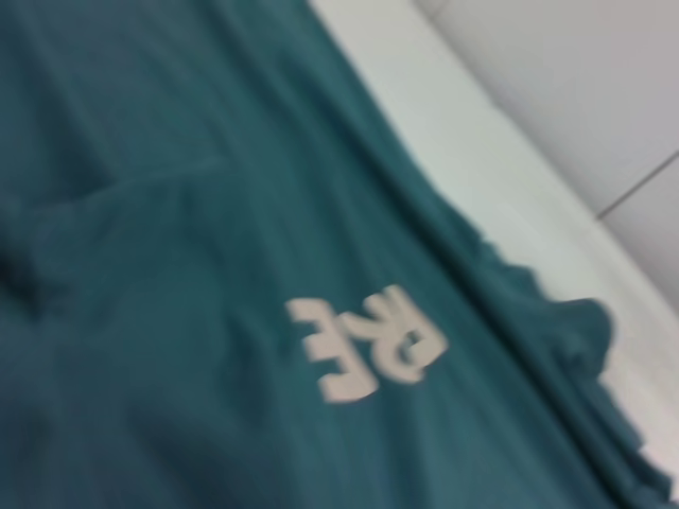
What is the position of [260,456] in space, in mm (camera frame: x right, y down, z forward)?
(-23, 63, 207)

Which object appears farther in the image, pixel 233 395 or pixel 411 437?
pixel 411 437

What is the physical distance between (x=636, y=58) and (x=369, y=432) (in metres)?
0.722

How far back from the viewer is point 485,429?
33.2cm

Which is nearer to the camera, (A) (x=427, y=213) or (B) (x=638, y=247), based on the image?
(A) (x=427, y=213)

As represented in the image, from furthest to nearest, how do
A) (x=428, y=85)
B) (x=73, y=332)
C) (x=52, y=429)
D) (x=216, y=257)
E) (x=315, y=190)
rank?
(x=428, y=85) → (x=315, y=190) → (x=216, y=257) → (x=73, y=332) → (x=52, y=429)

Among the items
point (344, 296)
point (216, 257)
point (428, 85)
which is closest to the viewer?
point (216, 257)

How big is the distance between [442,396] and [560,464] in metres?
0.088

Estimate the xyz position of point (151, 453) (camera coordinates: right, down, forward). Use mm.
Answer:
(-54, 58, 195)

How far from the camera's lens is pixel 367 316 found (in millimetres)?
331

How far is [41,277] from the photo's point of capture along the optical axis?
0.214 metres

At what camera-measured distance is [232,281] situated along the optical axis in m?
0.279

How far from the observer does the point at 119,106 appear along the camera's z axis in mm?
311

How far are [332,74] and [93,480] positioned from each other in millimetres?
416

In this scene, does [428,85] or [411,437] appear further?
[428,85]

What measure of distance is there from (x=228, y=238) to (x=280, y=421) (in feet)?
0.342

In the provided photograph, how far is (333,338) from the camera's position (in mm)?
300

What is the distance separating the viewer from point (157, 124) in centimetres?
32.3

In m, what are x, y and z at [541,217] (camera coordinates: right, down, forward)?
(0.215, -0.042, 0.669)

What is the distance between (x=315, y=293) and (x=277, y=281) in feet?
0.077

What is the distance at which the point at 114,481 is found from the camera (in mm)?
183

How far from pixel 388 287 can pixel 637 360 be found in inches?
12.81

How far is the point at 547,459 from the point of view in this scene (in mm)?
353
